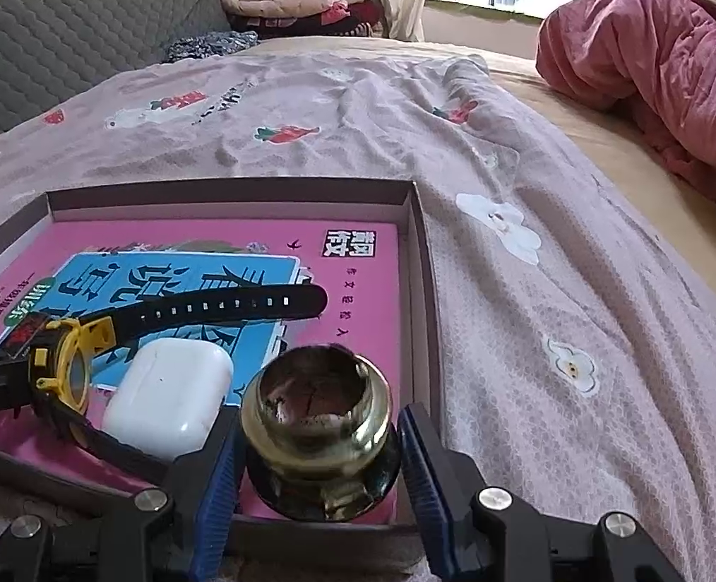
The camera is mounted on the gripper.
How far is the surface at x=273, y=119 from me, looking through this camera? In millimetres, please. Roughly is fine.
It's roughly 505 millimeters from the lens.
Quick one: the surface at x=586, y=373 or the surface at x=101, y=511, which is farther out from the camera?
It's the surface at x=586, y=373.
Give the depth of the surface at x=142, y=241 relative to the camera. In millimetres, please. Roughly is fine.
I'd say 277 millimeters.
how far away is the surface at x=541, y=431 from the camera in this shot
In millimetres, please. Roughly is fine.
It's 160 millimeters away.
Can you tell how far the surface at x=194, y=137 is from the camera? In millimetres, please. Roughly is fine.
462 millimeters.
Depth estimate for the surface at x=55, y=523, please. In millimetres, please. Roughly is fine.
The depth is 119 millimeters.
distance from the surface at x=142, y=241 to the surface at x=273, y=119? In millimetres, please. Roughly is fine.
Estimated: 294 millimeters.
